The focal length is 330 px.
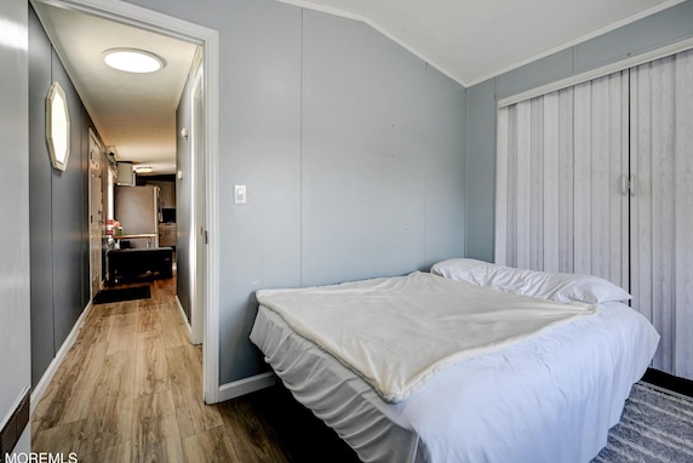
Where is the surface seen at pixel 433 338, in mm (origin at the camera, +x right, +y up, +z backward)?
(368, -455, -1403)

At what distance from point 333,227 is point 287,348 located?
3.54 feet

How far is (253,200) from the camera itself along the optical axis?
2.14 metres

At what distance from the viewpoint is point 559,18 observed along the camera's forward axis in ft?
7.63

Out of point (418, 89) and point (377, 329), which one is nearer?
point (377, 329)

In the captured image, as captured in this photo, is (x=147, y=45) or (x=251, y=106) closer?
(x=251, y=106)

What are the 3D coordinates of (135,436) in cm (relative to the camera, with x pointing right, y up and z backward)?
(-110, -106, -171)

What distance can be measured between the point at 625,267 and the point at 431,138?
1.81 metres

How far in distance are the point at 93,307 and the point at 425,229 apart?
405 cm

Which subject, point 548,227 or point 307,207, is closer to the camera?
point 307,207

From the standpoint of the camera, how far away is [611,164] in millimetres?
2417

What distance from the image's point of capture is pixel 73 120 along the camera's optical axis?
3.13m

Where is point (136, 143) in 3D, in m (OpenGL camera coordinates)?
(-3.76, 1.58, -5.74)

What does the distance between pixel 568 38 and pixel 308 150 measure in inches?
87.1

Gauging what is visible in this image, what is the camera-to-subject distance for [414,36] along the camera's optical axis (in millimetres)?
2727

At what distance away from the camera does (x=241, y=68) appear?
2.06 m

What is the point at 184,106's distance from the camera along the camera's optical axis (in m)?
3.33

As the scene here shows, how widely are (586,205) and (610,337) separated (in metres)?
1.35

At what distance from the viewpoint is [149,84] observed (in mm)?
3285

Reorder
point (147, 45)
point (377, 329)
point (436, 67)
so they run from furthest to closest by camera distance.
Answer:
point (436, 67), point (147, 45), point (377, 329)

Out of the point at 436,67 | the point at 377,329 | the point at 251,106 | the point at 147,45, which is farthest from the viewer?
the point at 436,67

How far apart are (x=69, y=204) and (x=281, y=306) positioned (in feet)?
8.42

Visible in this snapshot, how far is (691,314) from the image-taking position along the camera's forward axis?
2.10 metres
